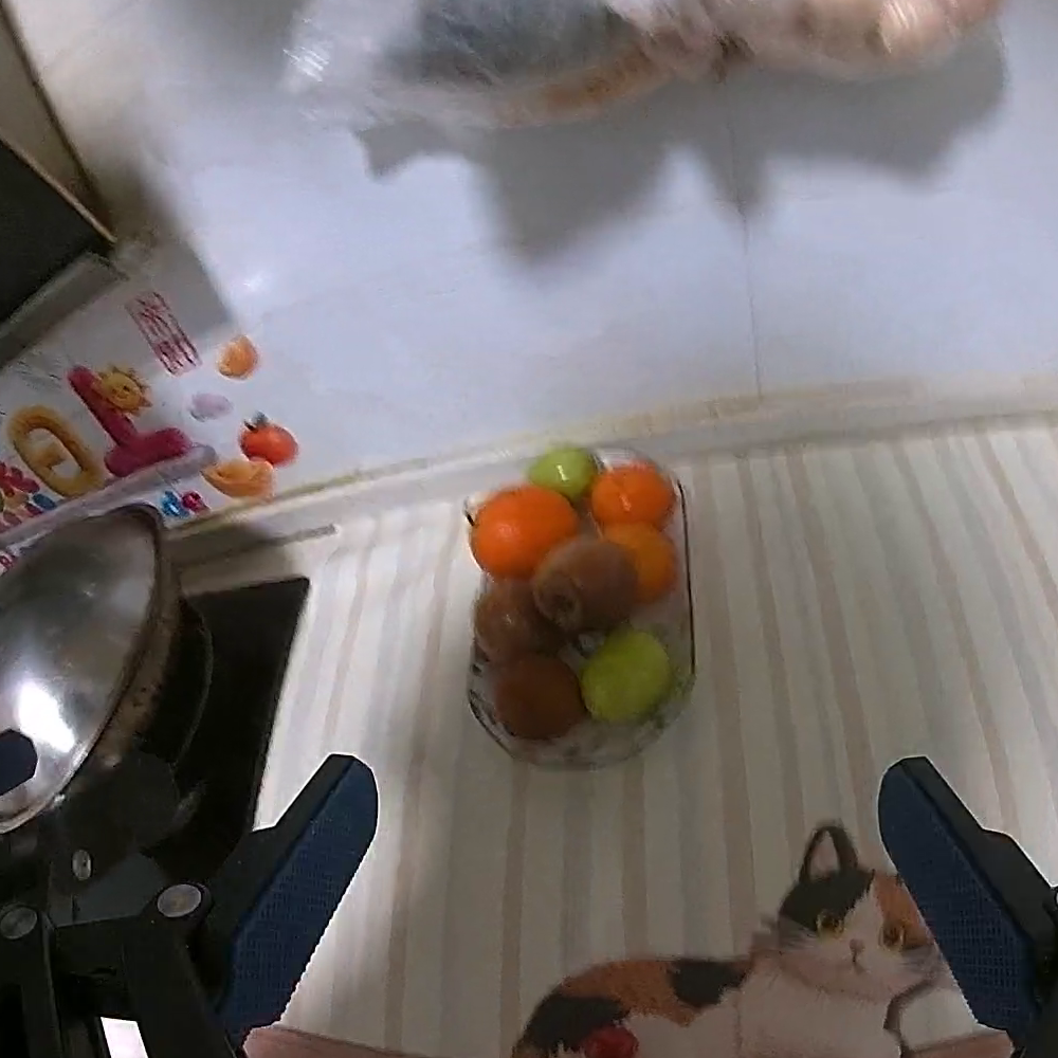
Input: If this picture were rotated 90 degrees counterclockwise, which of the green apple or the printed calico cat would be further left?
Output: the green apple
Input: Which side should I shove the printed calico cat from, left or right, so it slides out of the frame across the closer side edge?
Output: left
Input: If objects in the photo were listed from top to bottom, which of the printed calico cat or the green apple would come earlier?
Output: the green apple
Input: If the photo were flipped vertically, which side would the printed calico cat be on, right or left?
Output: right
